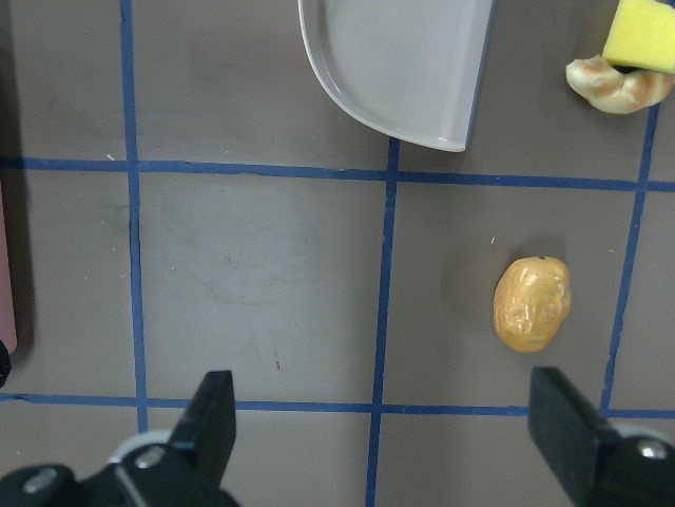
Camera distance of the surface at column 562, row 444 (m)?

0.122 metres

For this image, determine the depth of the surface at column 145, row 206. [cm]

45.8 centimetres

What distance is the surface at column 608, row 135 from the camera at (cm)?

45.5 centimetres

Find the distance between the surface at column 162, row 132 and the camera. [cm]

44.5 centimetres

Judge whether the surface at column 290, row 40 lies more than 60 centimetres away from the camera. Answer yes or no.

no

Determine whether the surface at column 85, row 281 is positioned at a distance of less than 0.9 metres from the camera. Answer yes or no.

yes

